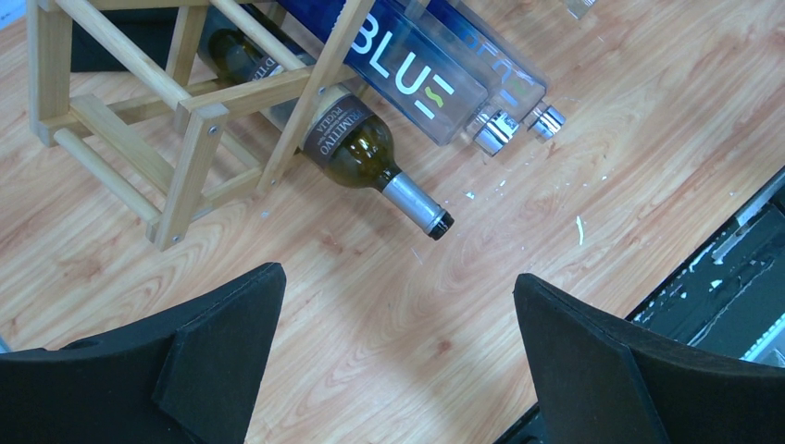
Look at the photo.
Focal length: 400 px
Identify which of the wine rack @ (x=205, y=104) and the dark green wine bottle @ (x=347, y=141) is farther from the gripper's fingertips.
1: the wine rack 2: the dark green wine bottle

2

Is the silver cap @ (x=497, y=131) to the left or right of the gripper in the image?
1: left 2: right

2

would the gripper's fingertips end up short of the silver cap @ (x=497, y=131) after going 10cm forward?
1: No 2: Yes

2

